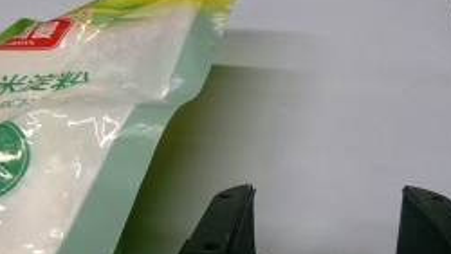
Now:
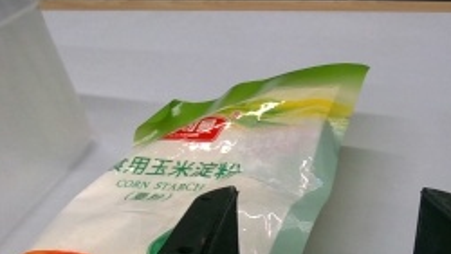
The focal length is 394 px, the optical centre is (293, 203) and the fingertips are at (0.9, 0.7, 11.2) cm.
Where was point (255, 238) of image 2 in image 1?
[80, 148]
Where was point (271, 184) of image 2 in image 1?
[125, 90]
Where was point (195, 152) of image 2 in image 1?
[29, 63]
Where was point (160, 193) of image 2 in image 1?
out of view
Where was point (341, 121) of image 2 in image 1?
[222, 15]
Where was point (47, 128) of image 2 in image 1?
out of view
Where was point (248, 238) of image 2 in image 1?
[70, 149]
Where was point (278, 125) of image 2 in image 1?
[139, 20]
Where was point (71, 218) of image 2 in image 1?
out of view
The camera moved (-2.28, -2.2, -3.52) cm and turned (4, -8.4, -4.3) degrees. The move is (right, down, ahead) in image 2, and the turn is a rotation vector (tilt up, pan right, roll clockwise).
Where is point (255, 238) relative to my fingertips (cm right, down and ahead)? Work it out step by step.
Same point in image 1: (80, 148)
Lens distortion: small
Corrected for the turn = (80, 148) rotated by (-4, 8.4, 4.3) degrees = (154, 166)
Disparity in x = 154 − 255 = -101 px
Pixels from centre = 154 − 293 = -139 px
Depth = (focal length × move right − pixels from centre × move ahead) ÷ disparity = (394 × (-2.28) − (-139) × (-3.52)) ÷ (-101) = (-898.32 − 489.28) ÷ (-101) = -1387.6 ÷ (-101) = 13.7 cm
Right of the camera = (x − centre x) × depth ÷ focal length = (255 − 293) × 13.7 ÷ 394 = -1.3 cm
Down from the camera = (y − centre y) × depth ÷ focal length = (238 − 203) × 13.7 ÷ 394 = 1.2 cm
From the fingertips = (right, down, depth) − fingertips = (-1.3, 1.2, 13.7) − (0.9, 0.7, 11.2) = (-2.2, 0.5, 2.5) cm
Between the fingers? no
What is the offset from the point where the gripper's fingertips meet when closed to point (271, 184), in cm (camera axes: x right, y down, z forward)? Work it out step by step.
Same point in image 1: (125, 90)
Lens distortion: small
Corrected for the turn = (125, 90) rotated by (-4, 8.4, 4.3) degrees = (199, 114)
Disparity in x = 199 − 271 = -72 px
Pixels from centre = 199 − 293 = -94 px
Depth = (focal length × move right − pixels from centre × move ahead) ÷ disparity = (394 × (-2.28) − (-94) × (-3.52)) ÷ (-72) = (-898.32 − 330.88) ÷ (-72) = -1229.2 ÷ (-72) = 17.1 cm
Right of the camera = (x − centre x) × depth ÷ focal length = (271 − 293) × 17.1 ÷ 394 = -1.0 cm
Down from the camera = (y − centre y) × depth ÷ focal length = (184 − 203) × 17.1 ÷ 394 = -0.8 cm
From the fingertips = (right, down, depth) − fingertips = (-1.0, -0.8, 17.1) − (0.9, 0.7, 11.2) = (-1.9, -1.5, 5.9) cm
Between the fingers? no
